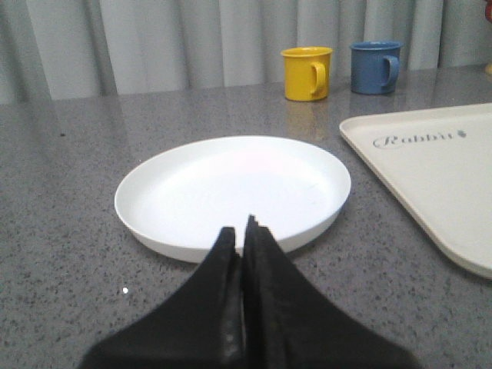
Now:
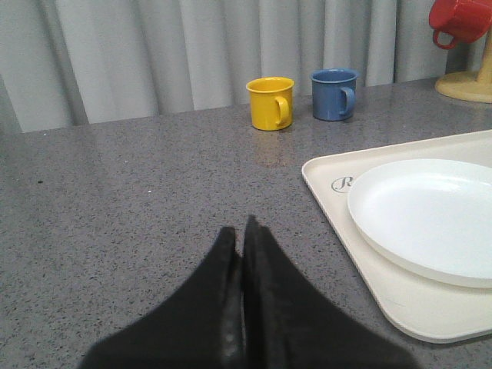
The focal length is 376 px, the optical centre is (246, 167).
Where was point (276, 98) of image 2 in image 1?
[312, 63]
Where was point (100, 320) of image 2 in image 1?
[108, 246]
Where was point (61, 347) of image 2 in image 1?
[61, 267]
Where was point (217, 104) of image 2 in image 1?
[249, 81]
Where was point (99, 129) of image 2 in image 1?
[127, 99]
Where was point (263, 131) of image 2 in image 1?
[296, 101]
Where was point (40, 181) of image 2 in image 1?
[62, 135]
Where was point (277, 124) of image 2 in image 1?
[312, 94]
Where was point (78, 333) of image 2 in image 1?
[83, 255]
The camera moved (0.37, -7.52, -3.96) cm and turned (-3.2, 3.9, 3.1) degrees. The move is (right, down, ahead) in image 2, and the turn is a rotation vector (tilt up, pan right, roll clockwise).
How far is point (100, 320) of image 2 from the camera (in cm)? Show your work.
Match in image 1: (108, 246)
Lens distortion: small
With the camera's turn undone = (108, 246) rotated by (3.2, -3.9, -3.1) degrees = (84, 234)
Parallax in y = 234 - 320 = -86 px
Pixels from centre = 234 - 167 = 67 px
Depth = (focal length * move down - pixels from centre * move ahead) / parallax = (376 * (-7.52) - 67 * (-3.96)) / (-86) = (-2827.52 - (-265.32)) / (-86) = -2562.2 / (-86) = 29.8 cm
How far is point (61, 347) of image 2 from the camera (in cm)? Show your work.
Match in image 1: (61, 267)
Lens distortion: small
With the camera's turn undone = (61, 267) rotated by (3.2, -3.9, -3.1) degrees = (36, 259)
Parallax in y = 259 - 347 = -88 px
Pixels from centre = 259 - 167 = 92 px
Depth = (focal length * move down - pixels from centre * move ahead) / parallax = (376 * (-7.52) - 92 * (-3.96)) / (-88) = (-2827.52 - (-364.32)) / (-88) = -2463.2 / (-88) = 28.0 cm
